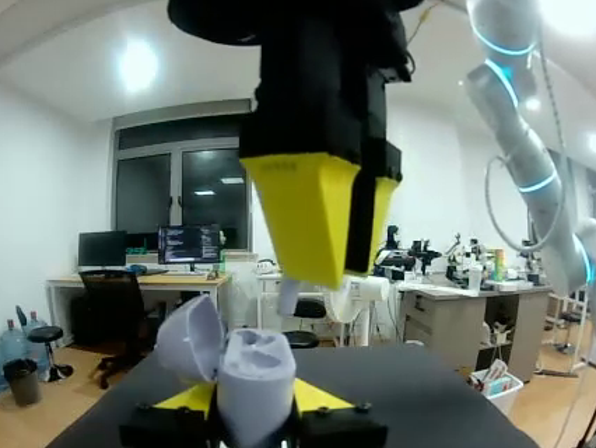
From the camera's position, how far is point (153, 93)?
248.3 cm

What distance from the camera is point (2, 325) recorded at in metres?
1.25

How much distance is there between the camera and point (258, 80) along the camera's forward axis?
2555 millimetres

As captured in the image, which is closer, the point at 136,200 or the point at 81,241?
the point at 81,241

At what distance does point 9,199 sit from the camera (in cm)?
150.3

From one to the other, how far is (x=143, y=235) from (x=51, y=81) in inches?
77.88

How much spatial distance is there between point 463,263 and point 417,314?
1.03 metres

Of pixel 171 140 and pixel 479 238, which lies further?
pixel 171 140

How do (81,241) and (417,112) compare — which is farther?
(417,112)

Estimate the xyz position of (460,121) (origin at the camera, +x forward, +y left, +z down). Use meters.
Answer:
(2.879, -1.894, -1.232)

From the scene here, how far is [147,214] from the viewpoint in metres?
2.97

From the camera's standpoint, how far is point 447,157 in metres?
2.87

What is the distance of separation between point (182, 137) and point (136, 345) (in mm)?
2245

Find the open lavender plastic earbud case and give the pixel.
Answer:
[249, 373]

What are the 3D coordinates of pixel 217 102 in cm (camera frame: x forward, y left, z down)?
(295.2, 82.1, -135.0)

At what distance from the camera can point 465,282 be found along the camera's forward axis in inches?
63.19

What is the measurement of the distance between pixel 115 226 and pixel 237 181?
152.1 centimetres

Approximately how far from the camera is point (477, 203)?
9.177 ft
